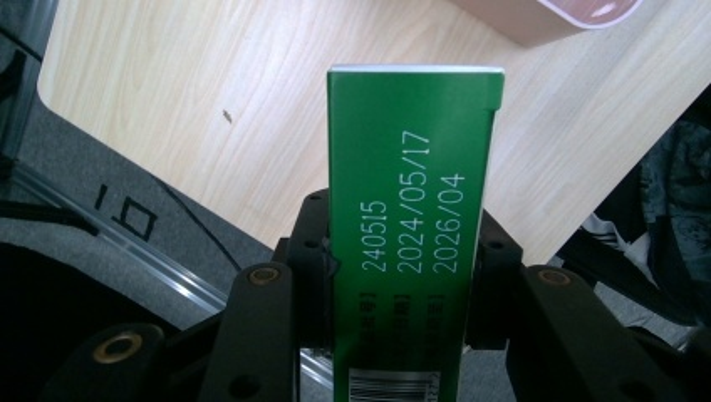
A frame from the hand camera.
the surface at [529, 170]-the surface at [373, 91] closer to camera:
surface at [373, 91]
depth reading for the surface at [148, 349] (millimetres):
57
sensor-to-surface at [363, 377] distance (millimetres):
87
